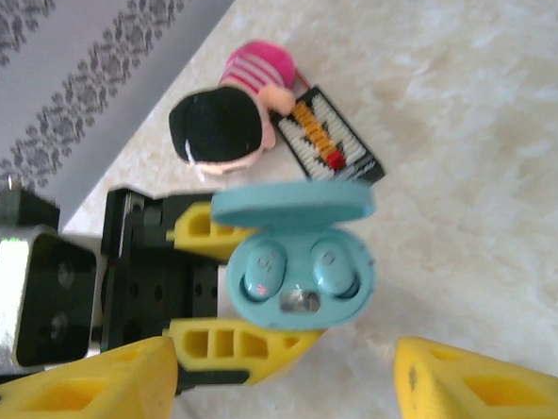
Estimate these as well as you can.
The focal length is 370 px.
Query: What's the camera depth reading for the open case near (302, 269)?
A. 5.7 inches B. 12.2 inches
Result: A. 5.7 inches
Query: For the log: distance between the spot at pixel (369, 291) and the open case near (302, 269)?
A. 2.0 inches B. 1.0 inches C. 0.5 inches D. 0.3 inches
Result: B. 1.0 inches
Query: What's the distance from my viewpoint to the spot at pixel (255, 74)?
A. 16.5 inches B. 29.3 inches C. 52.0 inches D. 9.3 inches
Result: A. 16.5 inches
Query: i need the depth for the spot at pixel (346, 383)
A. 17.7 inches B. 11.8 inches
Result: B. 11.8 inches
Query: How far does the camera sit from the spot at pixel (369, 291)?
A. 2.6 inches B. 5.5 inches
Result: B. 5.5 inches
